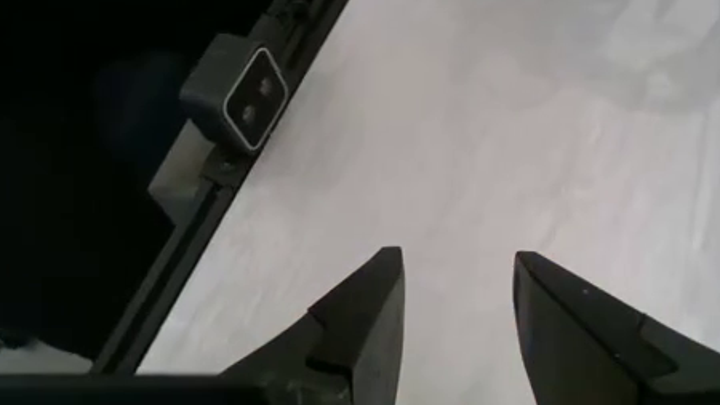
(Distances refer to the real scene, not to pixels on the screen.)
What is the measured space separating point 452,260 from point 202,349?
117 millimetres

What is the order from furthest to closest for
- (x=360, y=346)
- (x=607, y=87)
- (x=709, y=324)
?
1. (x=607, y=87)
2. (x=709, y=324)
3. (x=360, y=346)

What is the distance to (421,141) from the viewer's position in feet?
0.884

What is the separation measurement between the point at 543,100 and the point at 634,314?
22.8cm

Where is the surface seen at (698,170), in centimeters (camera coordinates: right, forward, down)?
(17.6, 25.2, -1.6)

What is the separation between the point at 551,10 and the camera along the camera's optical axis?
0.308 meters

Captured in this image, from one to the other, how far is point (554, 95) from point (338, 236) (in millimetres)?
144

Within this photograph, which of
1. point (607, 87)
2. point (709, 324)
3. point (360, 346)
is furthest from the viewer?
point (607, 87)

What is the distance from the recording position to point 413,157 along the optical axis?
10.45 inches

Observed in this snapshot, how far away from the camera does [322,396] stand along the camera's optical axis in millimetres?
53

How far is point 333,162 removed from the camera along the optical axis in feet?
0.886

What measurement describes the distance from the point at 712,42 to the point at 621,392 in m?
0.313

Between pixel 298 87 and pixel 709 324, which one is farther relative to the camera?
pixel 298 87

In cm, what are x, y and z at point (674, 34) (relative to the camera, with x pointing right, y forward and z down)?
(19.0, 29.1, -10.2)

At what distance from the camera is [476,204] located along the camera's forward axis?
0.251m

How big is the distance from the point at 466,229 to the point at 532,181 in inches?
1.73

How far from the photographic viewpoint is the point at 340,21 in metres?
0.315

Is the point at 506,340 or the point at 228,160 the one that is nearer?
the point at 506,340

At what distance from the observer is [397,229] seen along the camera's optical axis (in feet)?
0.814

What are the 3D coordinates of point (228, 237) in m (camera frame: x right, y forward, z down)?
(-0.064, 0.264, 0.017)

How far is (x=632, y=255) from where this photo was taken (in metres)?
0.234

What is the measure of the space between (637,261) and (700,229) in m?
0.039

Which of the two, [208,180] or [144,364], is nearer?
[144,364]
